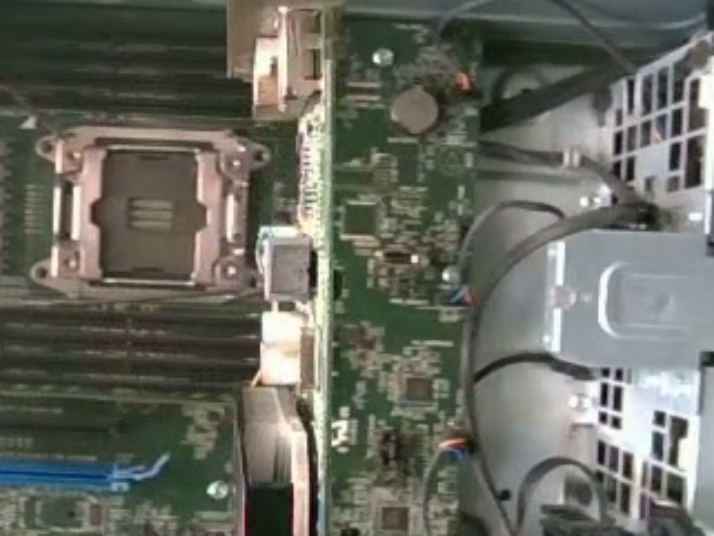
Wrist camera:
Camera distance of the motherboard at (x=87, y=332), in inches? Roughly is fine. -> 15 inches
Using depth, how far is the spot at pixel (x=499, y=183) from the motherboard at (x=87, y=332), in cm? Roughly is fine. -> 20 centimetres
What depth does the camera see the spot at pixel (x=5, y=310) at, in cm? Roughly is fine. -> 37 centimetres
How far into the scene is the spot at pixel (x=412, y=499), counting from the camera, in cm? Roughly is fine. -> 39 centimetres
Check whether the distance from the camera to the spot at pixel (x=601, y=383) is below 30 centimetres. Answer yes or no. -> no
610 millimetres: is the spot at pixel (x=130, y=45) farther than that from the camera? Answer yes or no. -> no
